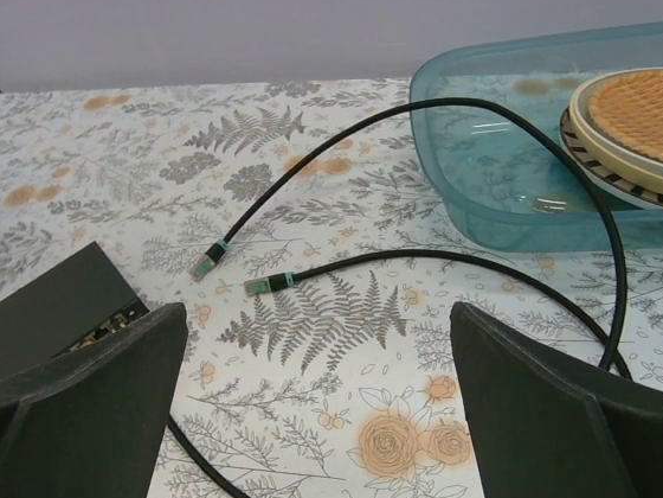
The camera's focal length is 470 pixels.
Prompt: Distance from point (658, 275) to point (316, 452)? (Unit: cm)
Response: 30.0

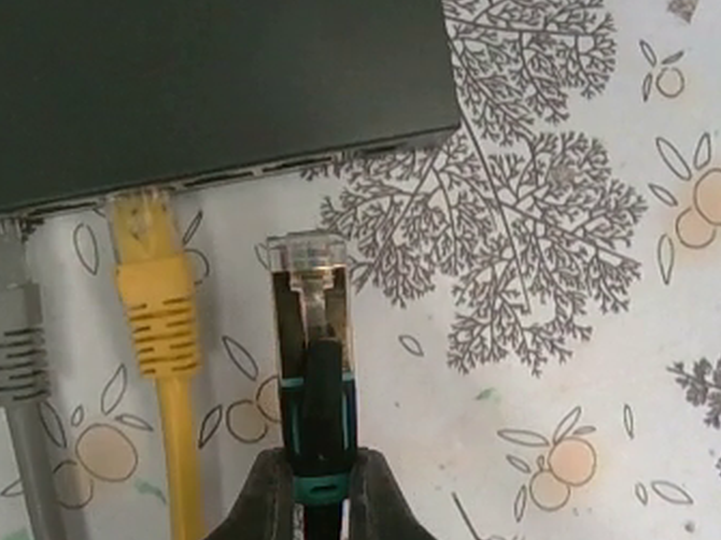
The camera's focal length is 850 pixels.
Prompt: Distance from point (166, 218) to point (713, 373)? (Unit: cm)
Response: 11.2

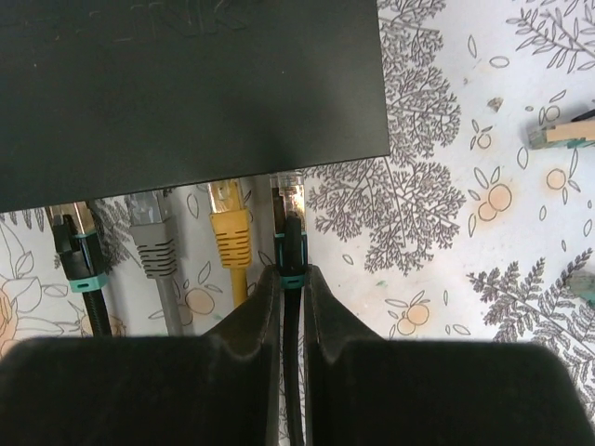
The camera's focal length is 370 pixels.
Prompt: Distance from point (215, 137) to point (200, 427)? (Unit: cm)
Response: 9.7

